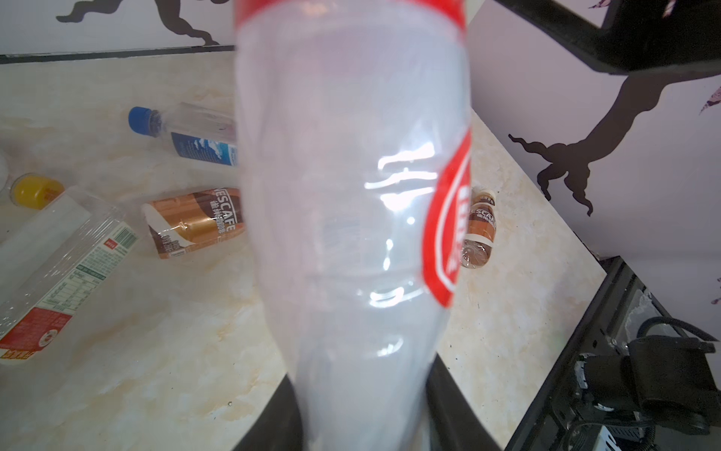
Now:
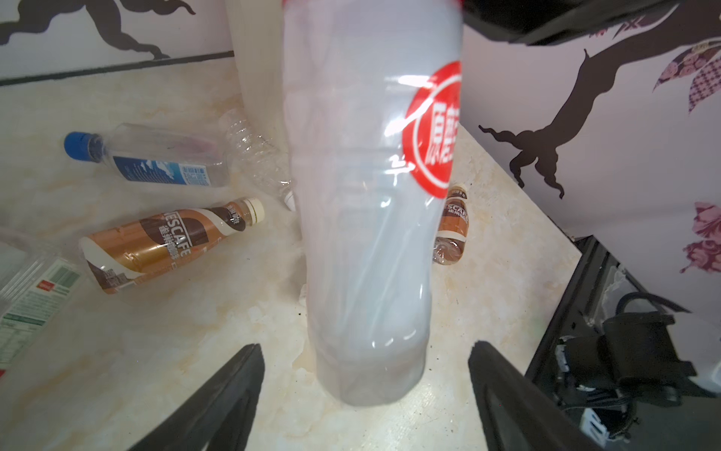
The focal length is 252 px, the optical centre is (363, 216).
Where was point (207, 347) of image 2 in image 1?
[243, 319]
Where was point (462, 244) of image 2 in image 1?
[489, 249]
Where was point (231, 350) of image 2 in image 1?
[264, 325]
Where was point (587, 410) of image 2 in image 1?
[603, 429]
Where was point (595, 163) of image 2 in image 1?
[628, 182]
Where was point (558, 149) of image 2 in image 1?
[590, 164]
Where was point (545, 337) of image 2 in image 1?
[564, 351]
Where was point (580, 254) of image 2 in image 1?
[605, 273]
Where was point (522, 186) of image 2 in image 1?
[549, 199]
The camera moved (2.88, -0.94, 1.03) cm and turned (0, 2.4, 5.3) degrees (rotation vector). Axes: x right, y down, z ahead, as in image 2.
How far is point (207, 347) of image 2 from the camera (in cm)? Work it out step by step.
Same point in image 1: (243, 319)
Lens distortion: small, but non-square pixels can throw off triangulation
Depth by eye ≈ 26.7 cm
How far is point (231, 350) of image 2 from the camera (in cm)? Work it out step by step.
Same point in image 1: (264, 325)
Lens distortion: small, but non-square pixels can throw off triangulation
Depth by eye ≈ 27.2 cm
